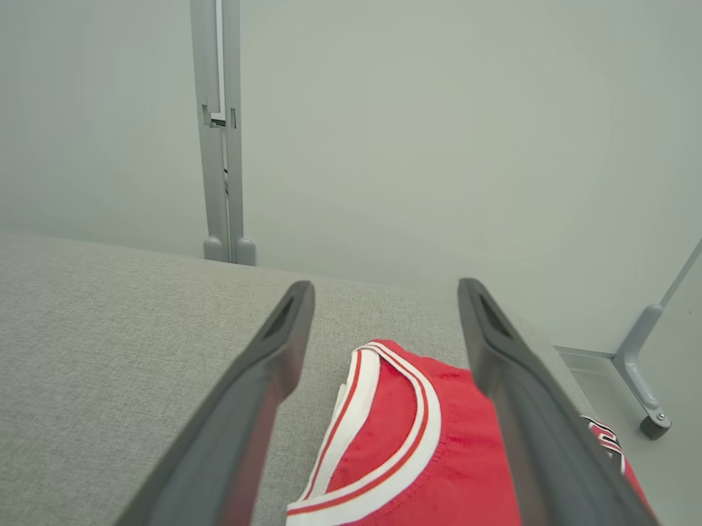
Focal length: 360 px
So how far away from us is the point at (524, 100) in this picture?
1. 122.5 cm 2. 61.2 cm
2

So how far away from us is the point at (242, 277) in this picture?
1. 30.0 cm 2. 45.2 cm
2

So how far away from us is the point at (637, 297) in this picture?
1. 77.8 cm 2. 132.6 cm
1

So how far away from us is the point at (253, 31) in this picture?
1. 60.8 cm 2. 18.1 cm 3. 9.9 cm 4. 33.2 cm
1

